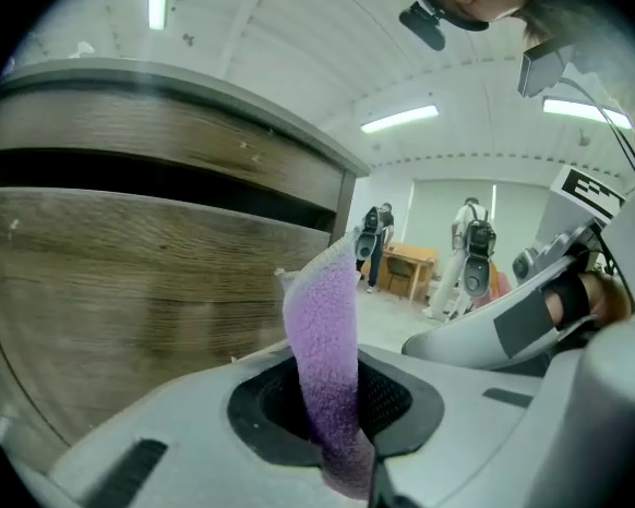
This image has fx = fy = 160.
Give the pixel coordinates of the cloth.
Answer:
(323,333)
Identify whichever of the surface at (215,154) and the surface at (419,273) lies farther from the camera.
Answer:
The surface at (419,273).
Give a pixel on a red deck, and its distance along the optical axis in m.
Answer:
Not in this picture.
If I'm looking through this camera, how far away is the surface at (360,168), in m?
Answer:
Roughly 0.177 m.
